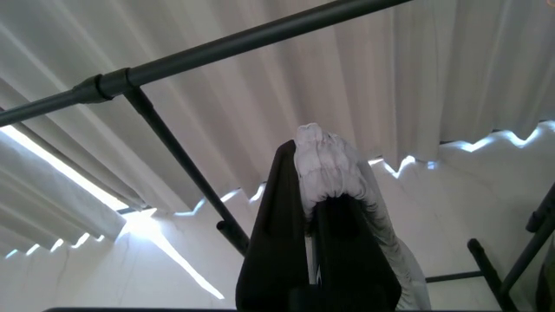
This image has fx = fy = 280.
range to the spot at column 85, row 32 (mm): 1012
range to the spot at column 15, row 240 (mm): 1849
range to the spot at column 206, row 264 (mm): 1473
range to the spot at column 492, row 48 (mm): 1069
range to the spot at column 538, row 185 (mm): 1242
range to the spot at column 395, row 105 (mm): 1205
